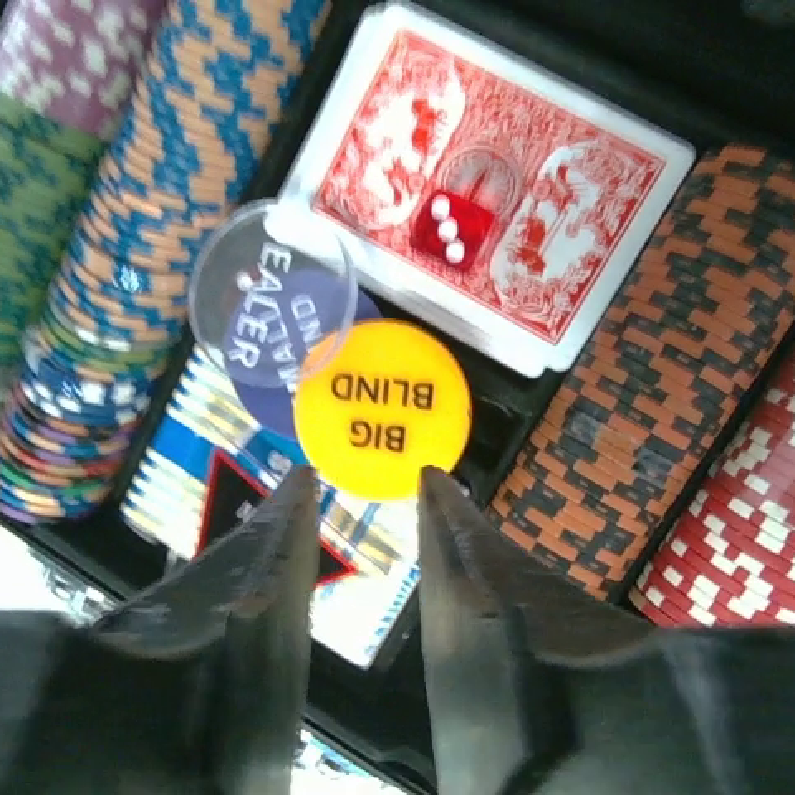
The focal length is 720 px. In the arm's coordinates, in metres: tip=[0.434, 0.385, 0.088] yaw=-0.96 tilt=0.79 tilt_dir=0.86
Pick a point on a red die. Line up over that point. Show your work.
Red die: pixel (454, 219)
Spot straight below the gripper: (408, 440)
Error right in the picture ≈ 0.012 m
Error up in the picture ≈ 0.056 m
Picture right, in the arm's axes = (cos(yaw), sin(yaw)) = (cos(-0.96), sin(-0.96)) = (0.574, -0.819)
Picture up, in the arm's axes = (-sin(yaw), cos(yaw)) = (0.819, 0.574)
Move = error right × picture right + error up × picture up = 0.012 × (0.574, -0.819) + 0.056 × (0.819, 0.574) = (0.053, 0.022) m
Goal = tip + move = (0.434, 0.385) + (0.053, 0.022) = (0.487, 0.407) m
Distance to move = √(0.053² + 0.022²) = 0.057 m
Lined up before the move (within 0.02 m)? 0.057 ≥ 0.02, so no
